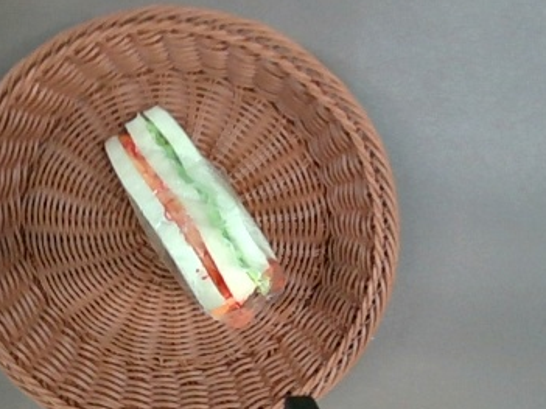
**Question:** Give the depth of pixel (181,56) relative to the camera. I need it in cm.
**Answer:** approximately 38.7 cm

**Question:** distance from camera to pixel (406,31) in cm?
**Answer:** approximately 42.6 cm

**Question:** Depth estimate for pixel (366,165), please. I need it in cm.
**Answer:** approximately 38.1 cm

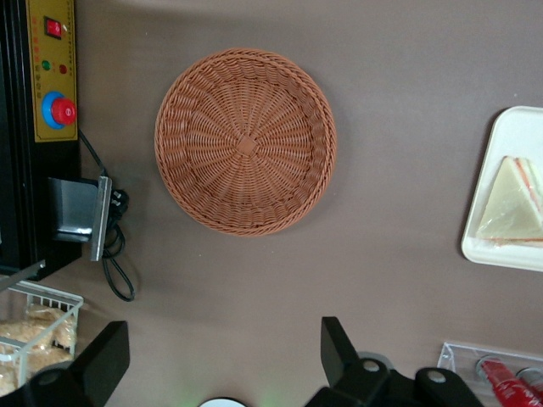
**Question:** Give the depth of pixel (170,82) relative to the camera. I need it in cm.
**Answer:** approximately 56.1 cm

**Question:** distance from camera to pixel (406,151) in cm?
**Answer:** approximately 55.1 cm

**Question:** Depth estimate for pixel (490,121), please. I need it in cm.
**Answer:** approximately 52.7 cm

